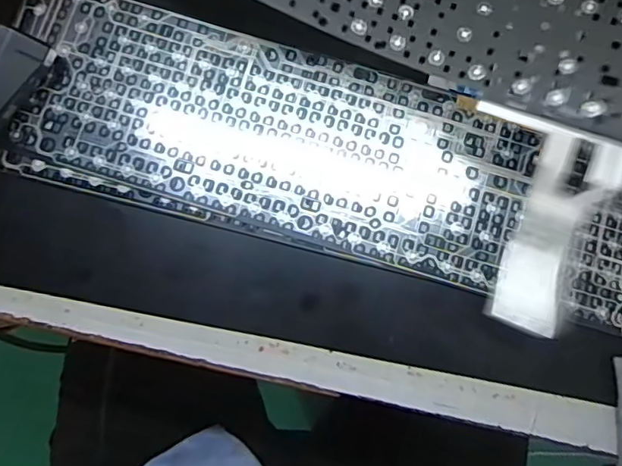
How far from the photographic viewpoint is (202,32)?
35.5 cm

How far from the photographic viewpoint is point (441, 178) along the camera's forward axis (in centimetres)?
34.6

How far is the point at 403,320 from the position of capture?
34.5cm

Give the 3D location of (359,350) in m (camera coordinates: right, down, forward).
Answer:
(0.031, 0.070, 0.345)

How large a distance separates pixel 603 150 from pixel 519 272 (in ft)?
0.255

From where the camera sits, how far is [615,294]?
0.340 meters

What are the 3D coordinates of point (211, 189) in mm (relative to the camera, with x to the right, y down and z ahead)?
(-63, -30, 348)

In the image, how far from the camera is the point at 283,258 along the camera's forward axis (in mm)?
347

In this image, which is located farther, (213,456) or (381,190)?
(213,456)

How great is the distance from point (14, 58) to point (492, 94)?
0.927ft

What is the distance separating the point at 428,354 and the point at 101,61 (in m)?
0.284

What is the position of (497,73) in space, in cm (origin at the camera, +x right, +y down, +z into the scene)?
(10.4, -8.9, 28.6)

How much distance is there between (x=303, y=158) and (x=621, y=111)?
0.609ft

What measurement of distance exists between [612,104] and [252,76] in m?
0.217

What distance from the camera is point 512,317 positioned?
9.73 inches

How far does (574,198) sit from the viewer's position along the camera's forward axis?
0.268 meters

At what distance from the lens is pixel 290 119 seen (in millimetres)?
350

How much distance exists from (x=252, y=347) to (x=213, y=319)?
30 millimetres

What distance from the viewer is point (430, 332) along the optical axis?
343mm

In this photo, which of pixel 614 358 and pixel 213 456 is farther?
pixel 213 456

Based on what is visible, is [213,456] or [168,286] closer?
[168,286]
